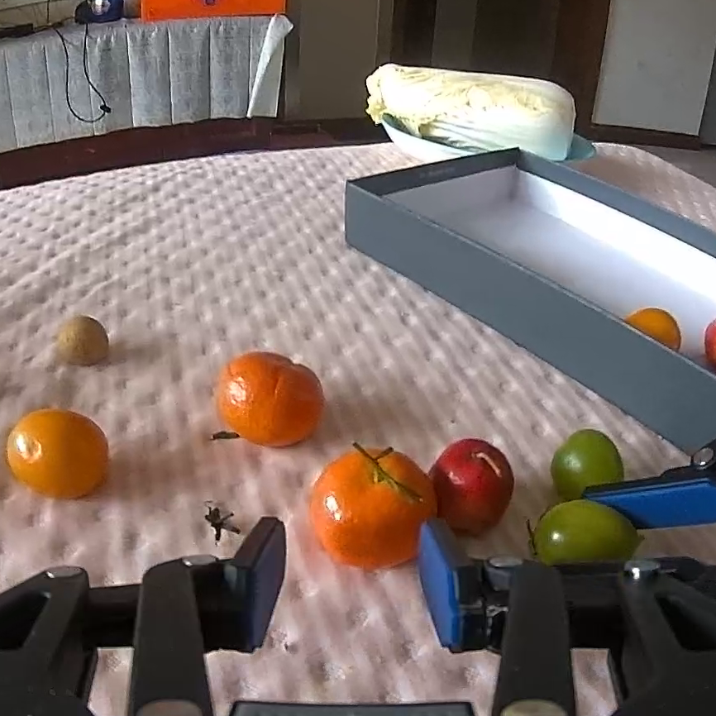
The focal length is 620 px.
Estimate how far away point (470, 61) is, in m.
3.371
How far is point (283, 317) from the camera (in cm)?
31.4
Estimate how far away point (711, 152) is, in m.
2.883
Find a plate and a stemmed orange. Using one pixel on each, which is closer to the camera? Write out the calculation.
Plate: at (412, 145), depth: about 49.2 cm
Stemmed orange: at (368, 507), depth: about 18.2 cm
Compare the depths: 18.2 < 49.2
Closer to the camera: stemmed orange
